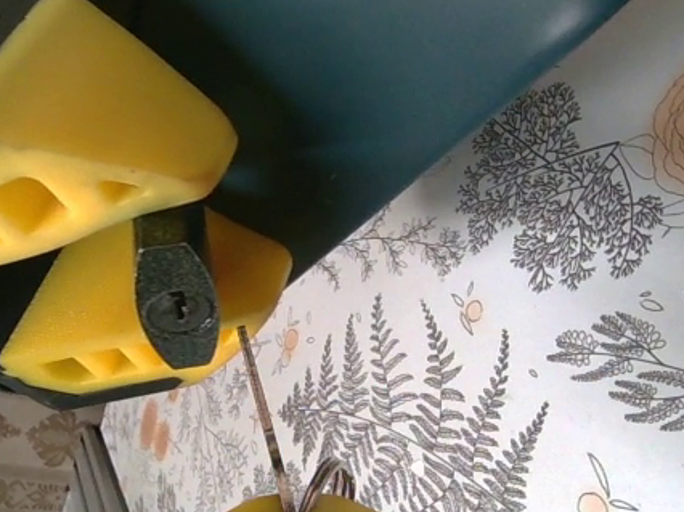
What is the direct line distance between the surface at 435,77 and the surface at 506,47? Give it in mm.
11 millimeters.
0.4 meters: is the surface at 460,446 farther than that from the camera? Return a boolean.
False
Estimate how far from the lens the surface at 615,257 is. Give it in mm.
177 millimeters.
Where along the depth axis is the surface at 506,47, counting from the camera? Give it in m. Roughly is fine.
0.08 meters.
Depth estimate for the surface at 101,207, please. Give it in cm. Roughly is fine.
9 centimeters.
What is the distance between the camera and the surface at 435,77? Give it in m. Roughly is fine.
0.09 meters.
